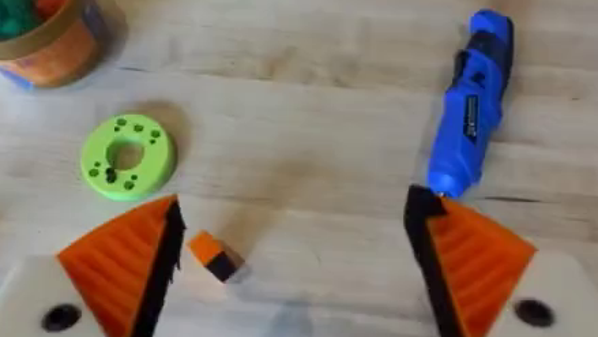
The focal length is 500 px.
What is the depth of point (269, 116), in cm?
52.1
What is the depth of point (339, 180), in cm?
49.2
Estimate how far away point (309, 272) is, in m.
0.463
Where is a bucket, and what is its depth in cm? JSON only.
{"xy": [46, 57], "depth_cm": 48.1}
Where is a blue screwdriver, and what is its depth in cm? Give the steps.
Location: (485, 60)
Edges: (444, 97), (501, 110)
Size in the image = sqrt((501 - 444)^2 + (110 - 97)^2) = 58 px
True size: about 5.5 cm
Depth = focal length * true size / size in the image = 500 * 5.5 / 58 = 47.4 cm
